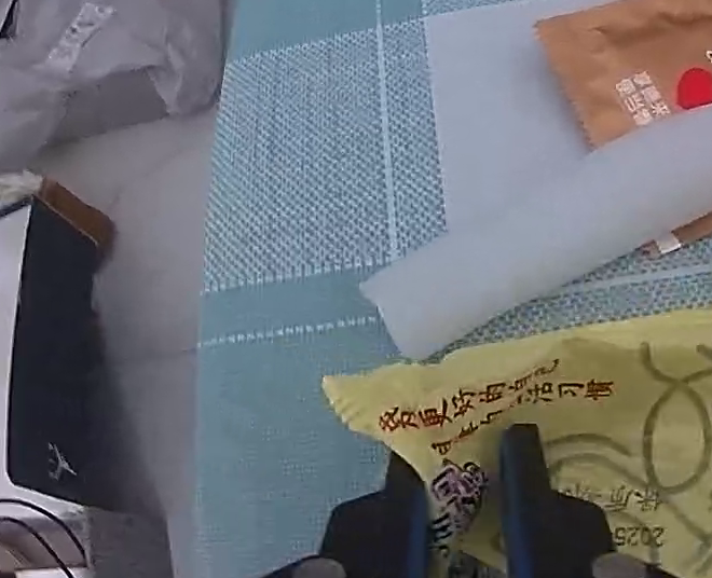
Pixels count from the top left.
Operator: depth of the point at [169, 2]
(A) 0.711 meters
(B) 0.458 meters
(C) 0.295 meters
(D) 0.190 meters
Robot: A
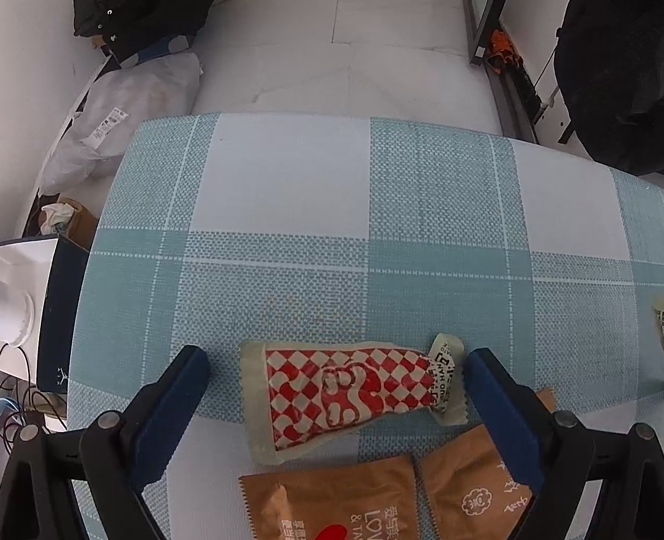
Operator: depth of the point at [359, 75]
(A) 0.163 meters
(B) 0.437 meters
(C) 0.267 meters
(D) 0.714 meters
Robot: D
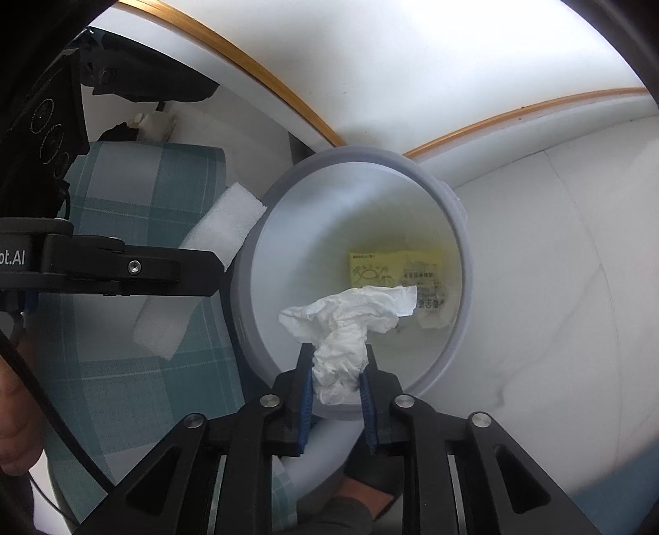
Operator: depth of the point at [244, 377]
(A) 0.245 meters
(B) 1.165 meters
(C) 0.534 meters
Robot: A
